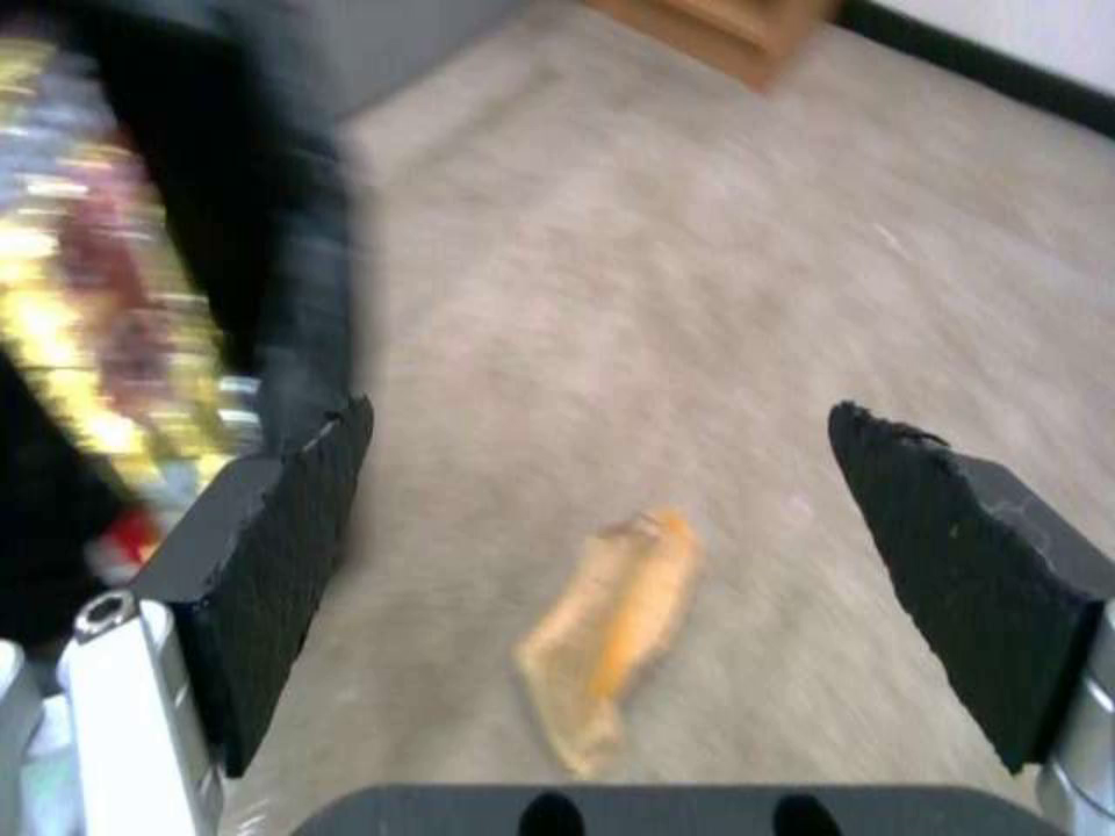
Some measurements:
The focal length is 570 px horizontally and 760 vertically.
(1) need width of the crumpled tan paper bag at (609,632)
(in centimetres)
Solution: Around 8.6 cm across.
